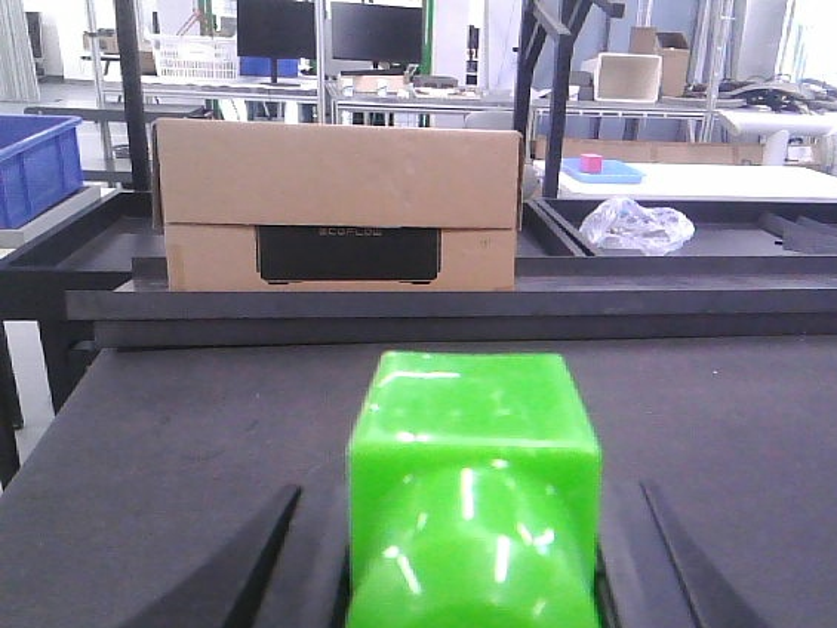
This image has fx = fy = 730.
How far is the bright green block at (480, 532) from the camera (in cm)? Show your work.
Physical span ≈ 2.9 cm
Edge pixels: (351, 531), (594, 533)
Apparent span = √((594 − 351)² + (533 − 531)²) = 243 px
Distance from the camera = focal length × physical span ÷ apparent span = 730 × 2.9 ÷ 243 = 8.7 cm
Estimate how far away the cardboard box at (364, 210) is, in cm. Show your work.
Physical span ≈ 44.3 cm
Edge pixels: (158, 204), (518, 216)
Apparent span = √((518 − 158)² + (216 − 204)²) = 360 px
Distance from the camera = focal length × physical span ÷ apparent span = 730 × 44.3 ÷ 360 = 89.8 cm
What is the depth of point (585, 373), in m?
0.934
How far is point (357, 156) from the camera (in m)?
0.911
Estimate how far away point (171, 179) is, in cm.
87.5
